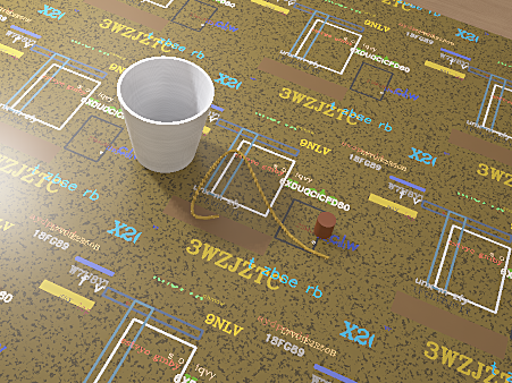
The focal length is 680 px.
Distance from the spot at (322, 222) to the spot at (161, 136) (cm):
17cm
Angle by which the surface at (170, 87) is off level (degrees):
81 deg
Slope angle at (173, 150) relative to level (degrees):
81 deg
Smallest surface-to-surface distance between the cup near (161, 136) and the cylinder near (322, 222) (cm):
14cm
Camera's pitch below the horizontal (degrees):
52 deg
